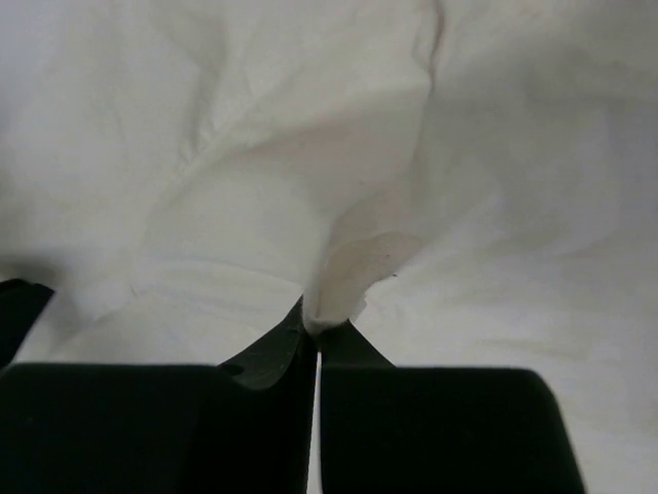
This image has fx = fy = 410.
Measured from the camera, the closer of the point at column 514, row 215 and the point at column 49, row 346 is the point at column 514, row 215.
The camera sees the point at column 119, row 150 at a depth of 9 inches.
The Euclidean distance from the point at column 555, row 258 to the point at column 514, row 215 measures 1 inch.
